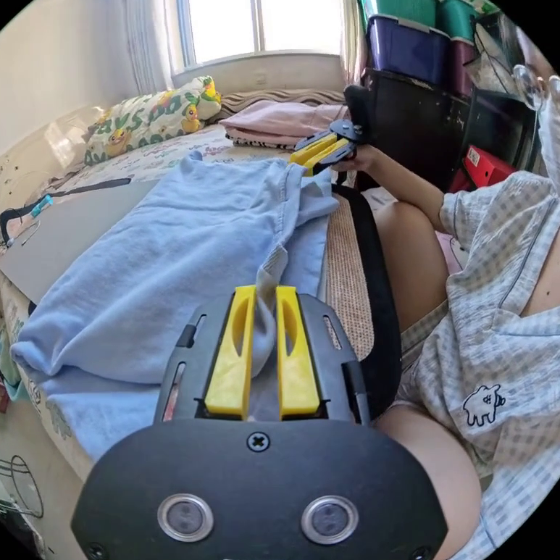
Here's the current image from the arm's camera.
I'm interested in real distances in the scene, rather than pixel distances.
Point (416, 329) lies at a distance from point (259, 119) of about 879 mm.
The camera sees point (416, 329) at a depth of 308 mm.
Between point (203, 118) and point (340, 282), the one that comes first in depth is point (340, 282).
Looking through the camera, point (355, 299) is about 269 mm away.
Point (365, 320) and point (355, 299) sit about 33 mm from each other.
Along the camera's viewing axis, point (365, 320) is 251 mm out.
